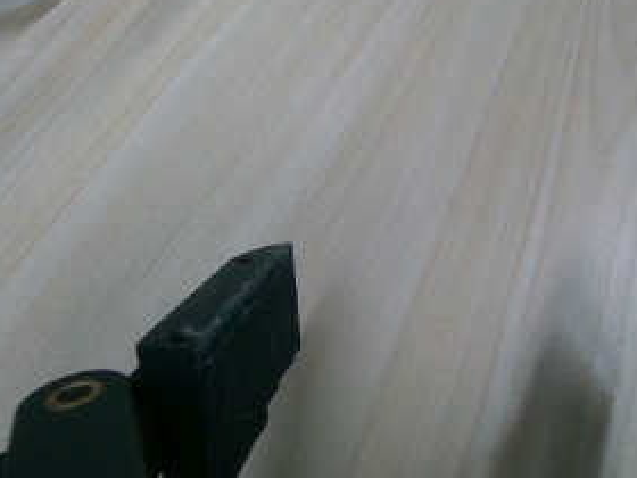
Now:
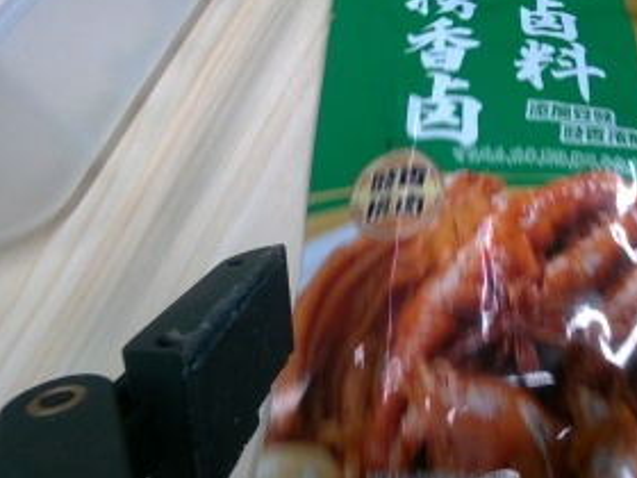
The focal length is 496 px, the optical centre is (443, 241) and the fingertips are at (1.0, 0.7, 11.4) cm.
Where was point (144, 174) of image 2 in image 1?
out of view
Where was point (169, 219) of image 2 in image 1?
[144, 31]
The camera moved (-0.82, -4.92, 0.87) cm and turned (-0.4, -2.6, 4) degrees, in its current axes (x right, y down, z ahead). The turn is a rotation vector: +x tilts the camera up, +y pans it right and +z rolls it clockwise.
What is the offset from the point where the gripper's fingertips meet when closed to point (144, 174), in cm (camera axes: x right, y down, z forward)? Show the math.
Match in image 1: out of view, so can't triangulate
Depth by eye ≈ 13.9 cm
Right of the camera = (x - centre x) * depth / focal length = (144 - 443) * 13.9 / 496 = -8.4 cm
Down from the camera = (y - centre y) * depth / focal length = (174 - 241) * 13.9 / 496 = -1.9 cm
From the fingertips = (right, down, depth) - fingertips = (-8.4, -1.9, 13.9) - (1.0, 0.7, 11.4) = (-9.4, -2.6, 2.5) cm
Between the fingers? no
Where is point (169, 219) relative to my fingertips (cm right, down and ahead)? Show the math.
Match in image 1: (144, 31)
Lens distortion: small
With the camera's turn undone = (144, 31) rotated by (0.4, 2.6, -4) degrees = (160, 53)
Shift in y = 53 - 219 = -166 px
Pixels from centre = 53 - 241 = -188 px
Depth = (focal length * move down - pixels from centre * move ahead) / shift = (496 * (-4.92) - (-188) * 0.87) / (-166) = (-2440.32 - (-163.56)) / (-166) = -2276.76 / (-166) = 13.7 cm
Right of the camera = (x - centre x) * depth / focal length = (169 - 443) * 13.7 / 496 = -7.6 cm
Down from the camera = (y - centre y) * depth / focal length = (219 - 241) * 13.7 / 496 = -0.6 cm
From the fingertips = (right, down, depth) - fingertips = (-7.6, -0.6, 13.7) - (1.0, 0.7, 11.4) = (-8.6, -1.3, 2.3) cm
Between the fingers? no
